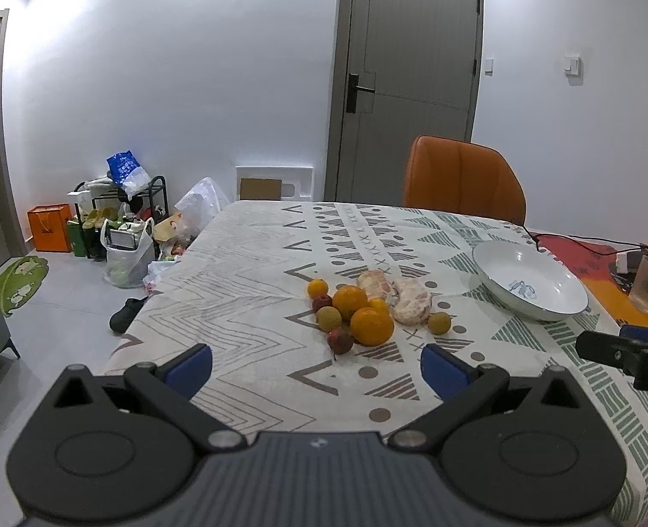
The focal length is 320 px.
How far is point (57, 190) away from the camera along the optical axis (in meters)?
1.65

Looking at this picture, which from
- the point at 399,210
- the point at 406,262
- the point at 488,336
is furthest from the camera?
the point at 399,210

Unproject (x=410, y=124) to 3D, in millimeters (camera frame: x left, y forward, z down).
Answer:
(-511, 1690, -821)

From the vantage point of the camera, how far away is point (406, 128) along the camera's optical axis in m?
1.70

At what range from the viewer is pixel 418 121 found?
168.3 centimetres

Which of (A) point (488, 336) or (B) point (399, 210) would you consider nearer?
(A) point (488, 336)

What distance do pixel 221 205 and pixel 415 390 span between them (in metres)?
1.60

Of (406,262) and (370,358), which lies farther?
(406,262)

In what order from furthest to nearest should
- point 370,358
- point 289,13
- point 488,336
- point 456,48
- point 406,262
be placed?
point 456,48
point 289,13
point 406,262
point 488,336
point 370,358

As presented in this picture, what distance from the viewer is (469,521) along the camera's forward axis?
3.4 cm

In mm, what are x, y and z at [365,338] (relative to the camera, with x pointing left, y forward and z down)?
(-40, 300, 73)

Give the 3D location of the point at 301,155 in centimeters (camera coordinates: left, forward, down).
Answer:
(12.6, 175.9, -62.4)

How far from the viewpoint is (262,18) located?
1.34m

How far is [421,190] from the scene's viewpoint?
2.805 ft

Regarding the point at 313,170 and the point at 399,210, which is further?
the point at 313,170

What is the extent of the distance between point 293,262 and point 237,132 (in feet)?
4.96

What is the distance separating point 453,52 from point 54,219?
2.84m

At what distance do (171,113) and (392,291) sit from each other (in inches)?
70.43

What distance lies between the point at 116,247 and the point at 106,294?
0.27 metres

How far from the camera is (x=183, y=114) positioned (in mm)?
1575

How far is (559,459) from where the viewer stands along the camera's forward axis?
0.04m

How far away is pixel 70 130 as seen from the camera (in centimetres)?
148.5

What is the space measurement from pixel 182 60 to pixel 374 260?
5.743 feet
